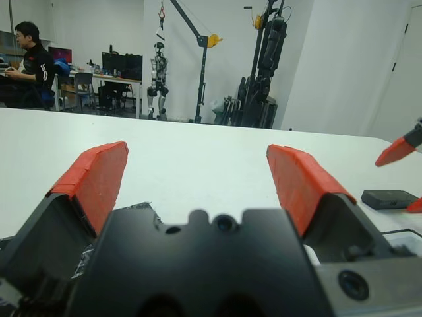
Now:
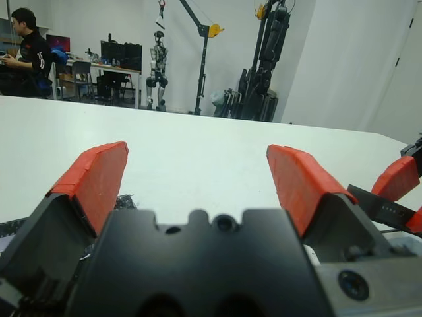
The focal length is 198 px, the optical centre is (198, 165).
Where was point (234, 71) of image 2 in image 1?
[233, 79]
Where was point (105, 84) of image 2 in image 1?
[107, 94]
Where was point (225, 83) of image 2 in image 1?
[224, 91]
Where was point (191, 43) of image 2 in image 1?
[191, 53]
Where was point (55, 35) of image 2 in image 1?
[57, 47]
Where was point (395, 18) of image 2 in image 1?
[391, 24]
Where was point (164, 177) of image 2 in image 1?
[167, 183]
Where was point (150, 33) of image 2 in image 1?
[150, 44]
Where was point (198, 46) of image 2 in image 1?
[198, 56]
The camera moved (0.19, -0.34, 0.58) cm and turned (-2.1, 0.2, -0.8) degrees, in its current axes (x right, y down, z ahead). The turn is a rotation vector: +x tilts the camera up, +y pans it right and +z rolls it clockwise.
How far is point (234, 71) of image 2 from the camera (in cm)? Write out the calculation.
In image 1: (233, 79)
Lens distortion: small
Corrected for the turn = (233, 79) rotated by (2.1, -0.2, 0.8) degrees = (234, 71)
Disparity in x = 234 - 234 = 0 px, too small to triangulate
Depth ≈ 259.8 cm
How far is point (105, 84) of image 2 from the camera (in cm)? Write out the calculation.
In image 1: (107, 94)
Lens distortion: small
Corrected for the turn = (107, 94) rotated by (2.1, -0.2, 0.8) degrees = (106, 84)
Disparity in x = 106 - 105 = 1 px, too small to triangulate
Depth ≈ 323.6 cm
